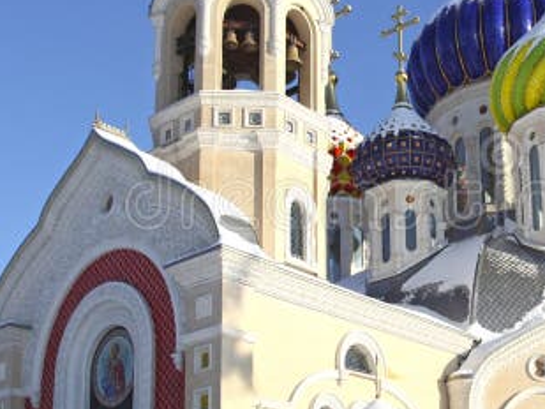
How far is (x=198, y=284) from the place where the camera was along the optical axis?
16.7m

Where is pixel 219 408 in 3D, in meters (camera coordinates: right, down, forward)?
(-0.65, 2.54, 15.76)

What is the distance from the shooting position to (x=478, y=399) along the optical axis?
19206 mm

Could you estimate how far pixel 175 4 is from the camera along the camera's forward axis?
71.2 ft

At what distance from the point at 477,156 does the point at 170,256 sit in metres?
11.0

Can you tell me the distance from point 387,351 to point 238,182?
381 centimetres

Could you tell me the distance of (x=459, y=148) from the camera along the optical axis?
2701 cm

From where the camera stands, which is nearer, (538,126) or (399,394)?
(399,394)

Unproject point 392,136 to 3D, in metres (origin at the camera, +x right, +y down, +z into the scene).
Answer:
(2.40, -1.36, 24.94)

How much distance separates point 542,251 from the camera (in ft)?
73.5

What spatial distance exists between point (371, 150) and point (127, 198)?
7.73 meters

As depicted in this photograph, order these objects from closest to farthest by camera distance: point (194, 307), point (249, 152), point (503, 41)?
point (194, 307) → point (249, 152) → point (503, 41)

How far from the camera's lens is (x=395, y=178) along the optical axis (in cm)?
2470

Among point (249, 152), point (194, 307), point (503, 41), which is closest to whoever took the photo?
point (194, 307)

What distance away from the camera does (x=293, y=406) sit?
1675cm

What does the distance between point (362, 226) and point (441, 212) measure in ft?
13.0

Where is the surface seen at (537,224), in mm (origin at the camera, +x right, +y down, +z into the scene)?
(4894, 379, 22822)

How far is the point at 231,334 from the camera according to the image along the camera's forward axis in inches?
637

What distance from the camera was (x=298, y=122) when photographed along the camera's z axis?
21.0 meters

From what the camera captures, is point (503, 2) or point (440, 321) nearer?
point (440, 321)

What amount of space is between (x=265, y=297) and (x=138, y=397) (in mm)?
2271

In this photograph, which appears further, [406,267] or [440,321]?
[406,267]

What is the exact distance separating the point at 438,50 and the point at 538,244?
673cm
